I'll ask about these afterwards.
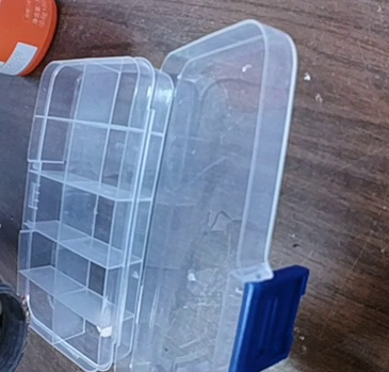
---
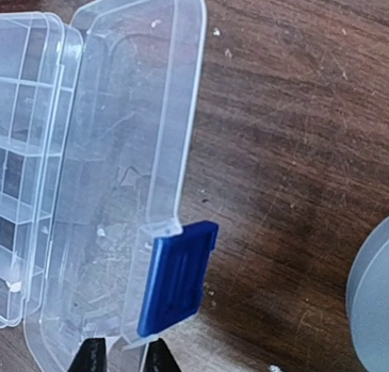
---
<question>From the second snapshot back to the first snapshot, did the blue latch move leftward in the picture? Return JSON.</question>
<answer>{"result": "no"}</answer>
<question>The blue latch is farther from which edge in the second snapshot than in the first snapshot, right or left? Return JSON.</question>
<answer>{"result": "right"}</answer>
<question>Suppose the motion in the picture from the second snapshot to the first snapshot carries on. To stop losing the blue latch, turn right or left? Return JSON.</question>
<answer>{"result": "right"}</answer>
